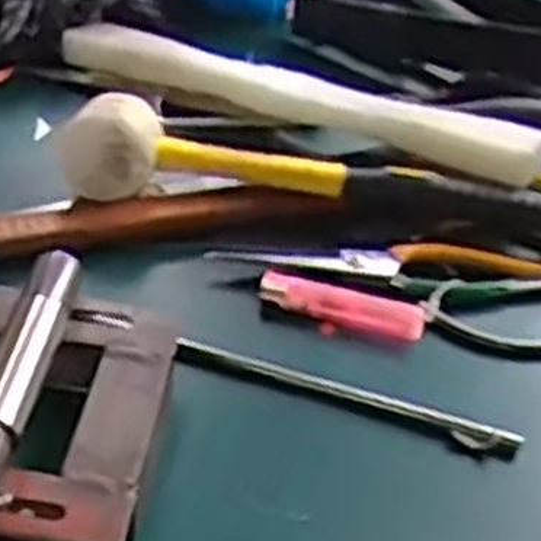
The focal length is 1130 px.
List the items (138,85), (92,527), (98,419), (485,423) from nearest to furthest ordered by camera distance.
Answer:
(92,527) < (98,419) < (485,423) < (138,85)

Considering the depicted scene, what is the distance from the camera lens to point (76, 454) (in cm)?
43.0

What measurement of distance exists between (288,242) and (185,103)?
144 millimetres

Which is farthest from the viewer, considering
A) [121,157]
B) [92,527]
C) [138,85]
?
[138,85]

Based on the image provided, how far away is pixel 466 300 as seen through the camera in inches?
22.10

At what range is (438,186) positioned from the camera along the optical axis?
592 mm

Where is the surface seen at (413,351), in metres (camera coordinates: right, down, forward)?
(0.066, 0.038, 0.535)

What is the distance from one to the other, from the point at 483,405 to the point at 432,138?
0.550ft

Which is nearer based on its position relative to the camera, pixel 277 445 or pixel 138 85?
pixel 277 445

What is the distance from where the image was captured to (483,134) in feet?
1.992

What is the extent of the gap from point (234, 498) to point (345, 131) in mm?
255

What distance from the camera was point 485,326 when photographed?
552mm

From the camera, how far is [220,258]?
57.0 cm

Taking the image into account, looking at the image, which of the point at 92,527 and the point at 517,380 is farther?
the point at 517,380

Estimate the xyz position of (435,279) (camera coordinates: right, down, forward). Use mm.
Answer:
(81, 5, 569)

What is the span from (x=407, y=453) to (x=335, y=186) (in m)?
0.161

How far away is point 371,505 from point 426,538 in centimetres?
2.5

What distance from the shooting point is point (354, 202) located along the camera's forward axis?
603mm

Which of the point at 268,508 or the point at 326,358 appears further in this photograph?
the point at 326,358

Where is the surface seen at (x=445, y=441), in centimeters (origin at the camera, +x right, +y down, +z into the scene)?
(7.5, 7.4, 49.7)

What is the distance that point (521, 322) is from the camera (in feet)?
1.826

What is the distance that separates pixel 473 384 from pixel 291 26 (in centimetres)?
34.5

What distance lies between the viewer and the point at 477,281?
575 mm
